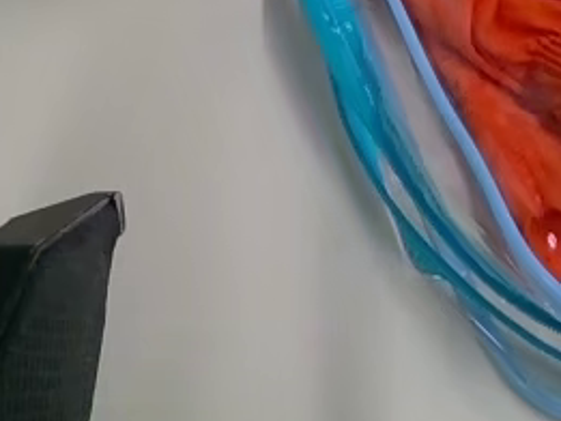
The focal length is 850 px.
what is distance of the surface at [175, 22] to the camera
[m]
About 0.273 meters from the camera.
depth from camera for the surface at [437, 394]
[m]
Depth: 0.200 meters.
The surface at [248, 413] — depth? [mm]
The camera is 198 millimeters from the surface at [248, 413].
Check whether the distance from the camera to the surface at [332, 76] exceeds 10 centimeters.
Yes
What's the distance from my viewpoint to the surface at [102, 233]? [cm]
9.4 centimeters or so.
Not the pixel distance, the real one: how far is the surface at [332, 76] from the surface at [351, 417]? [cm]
Looks like 10.1 centimeters.
